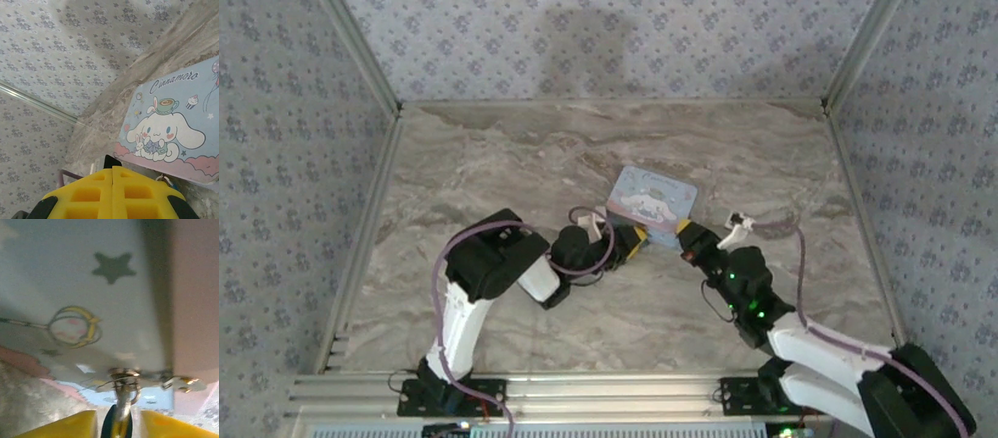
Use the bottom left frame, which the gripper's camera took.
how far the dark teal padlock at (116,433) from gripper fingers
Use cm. 0.8
